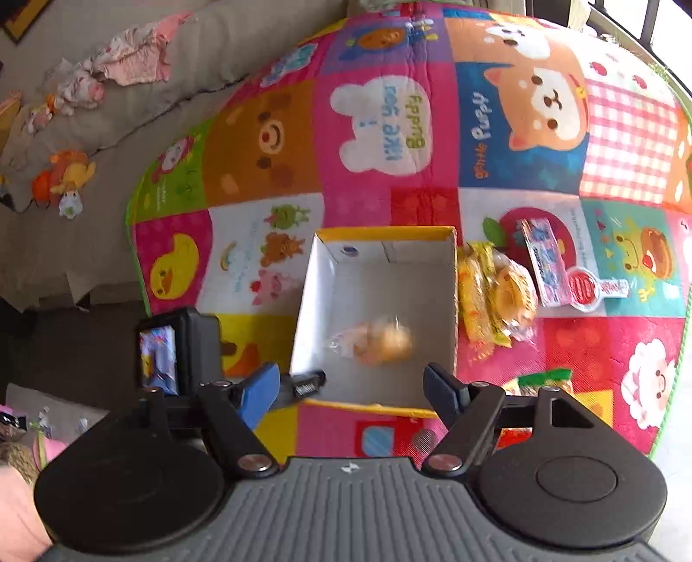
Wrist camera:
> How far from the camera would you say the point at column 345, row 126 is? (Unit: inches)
Roughly 15.8 in from the viewpoint.
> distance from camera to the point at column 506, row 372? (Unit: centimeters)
34.1 cm.
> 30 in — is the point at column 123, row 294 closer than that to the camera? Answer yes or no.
No
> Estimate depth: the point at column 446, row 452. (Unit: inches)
That's 2.4 in.
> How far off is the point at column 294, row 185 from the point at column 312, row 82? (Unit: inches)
They're about 6.3 in apart.
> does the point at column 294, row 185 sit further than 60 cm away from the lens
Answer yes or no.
No
